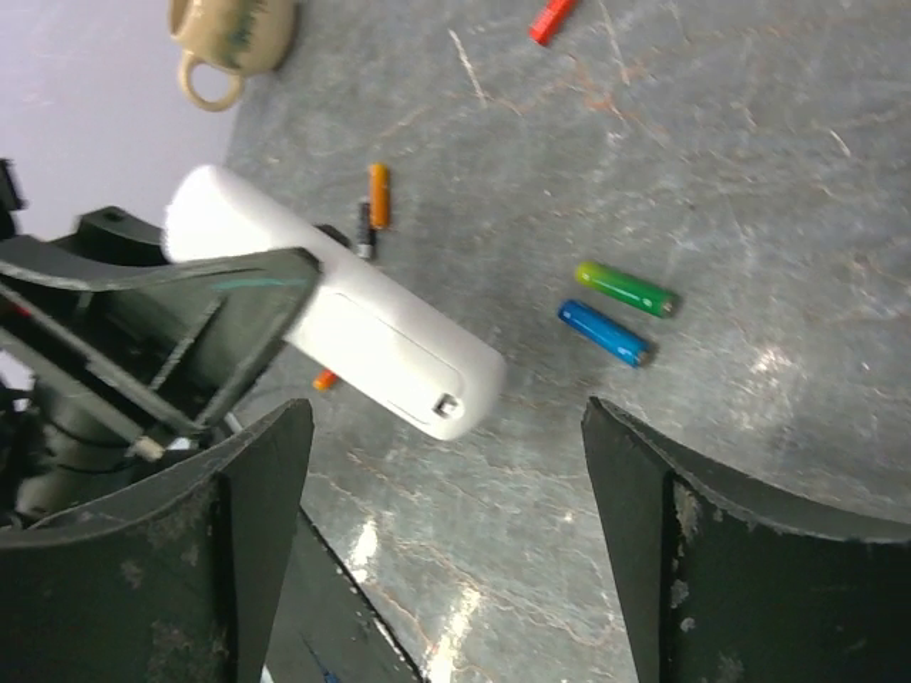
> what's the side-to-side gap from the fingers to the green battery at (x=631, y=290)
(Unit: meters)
right: 0.072 m
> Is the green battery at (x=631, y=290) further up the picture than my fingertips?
yes
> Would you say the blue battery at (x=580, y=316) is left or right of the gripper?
right
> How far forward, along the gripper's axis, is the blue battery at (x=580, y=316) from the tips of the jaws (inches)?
2.9 in
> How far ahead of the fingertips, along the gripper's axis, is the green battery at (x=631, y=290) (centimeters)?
7.1 cm
